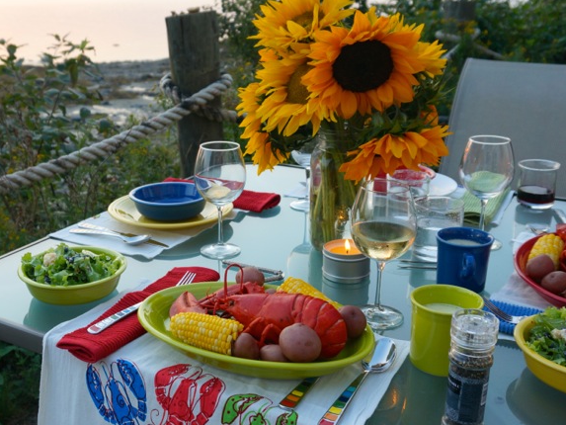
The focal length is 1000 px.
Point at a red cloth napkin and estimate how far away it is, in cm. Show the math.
Location: (126, 324)
Endpoints: (73, 354), (203, 267)
Span in the image = √((203 - 73)² + (354 - 267)²) = 156 px
True span ≈ 20.3 cm
Distance = focal length × true span / span in the image = 1000 × 20.3 / 156 = 130.1 cm
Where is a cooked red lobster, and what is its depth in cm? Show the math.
Location: (273, 314)
Endpoints: (184, 295), (346, 328)
Span in the image = √((346 - 184)² + (328 - 295)²) = 165 px
True span ≈ 20.6 cm
Distance = focal length × true span / span in the image = 1000 × 20.6 / 165 = 124.8 cm
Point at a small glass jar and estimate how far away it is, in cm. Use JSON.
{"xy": [469, 373], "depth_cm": 112.3}
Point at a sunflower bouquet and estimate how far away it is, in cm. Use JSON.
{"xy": [342, 93], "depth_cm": 147.6}
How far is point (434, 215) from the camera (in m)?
1.698
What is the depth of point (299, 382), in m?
1.218
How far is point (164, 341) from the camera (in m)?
1.264
